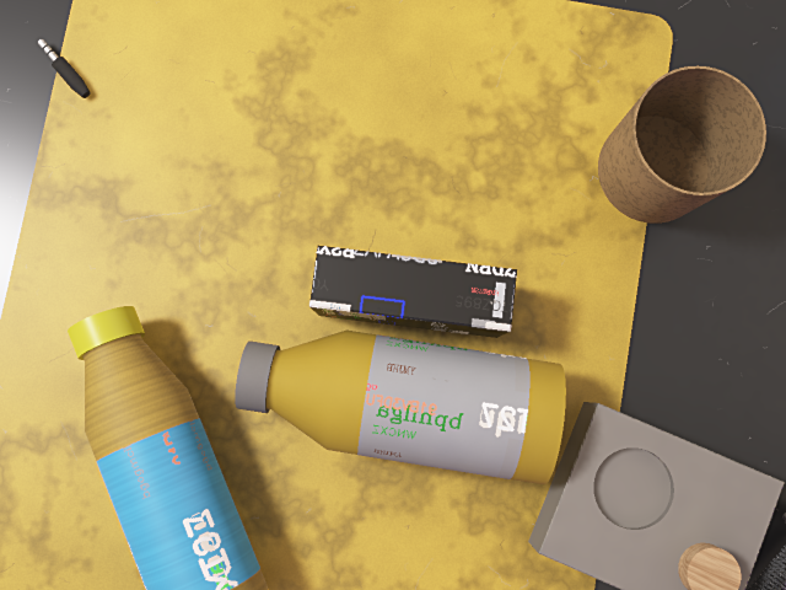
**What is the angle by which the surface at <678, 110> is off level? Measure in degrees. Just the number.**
89

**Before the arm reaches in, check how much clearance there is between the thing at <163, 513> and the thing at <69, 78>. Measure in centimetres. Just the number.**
10.9

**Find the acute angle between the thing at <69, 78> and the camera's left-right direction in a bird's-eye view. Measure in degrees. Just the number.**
49

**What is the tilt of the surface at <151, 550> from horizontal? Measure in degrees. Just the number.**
24

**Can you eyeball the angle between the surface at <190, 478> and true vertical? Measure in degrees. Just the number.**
49

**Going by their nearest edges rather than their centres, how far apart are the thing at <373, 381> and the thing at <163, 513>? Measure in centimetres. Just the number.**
1.8

